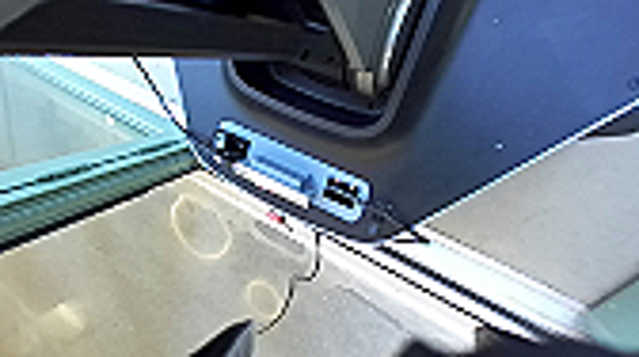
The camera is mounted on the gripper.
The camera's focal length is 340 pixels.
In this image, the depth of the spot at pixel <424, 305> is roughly 28 inches.
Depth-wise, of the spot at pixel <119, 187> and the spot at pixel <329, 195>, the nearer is the spot at pixel <329, 195>.
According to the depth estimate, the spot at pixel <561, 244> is 23 inches from the camera.
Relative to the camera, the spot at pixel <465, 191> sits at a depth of 14 inches.
